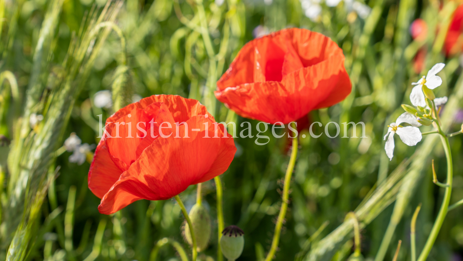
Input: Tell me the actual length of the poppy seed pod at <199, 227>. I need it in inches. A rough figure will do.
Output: Approx. 1 in
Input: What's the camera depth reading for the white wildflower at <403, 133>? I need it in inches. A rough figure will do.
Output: Approx. 8 in
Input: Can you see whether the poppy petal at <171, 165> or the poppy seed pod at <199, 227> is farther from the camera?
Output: The poppy seed pod
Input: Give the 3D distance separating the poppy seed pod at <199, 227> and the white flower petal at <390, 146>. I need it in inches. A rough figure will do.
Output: Approx. 4 in
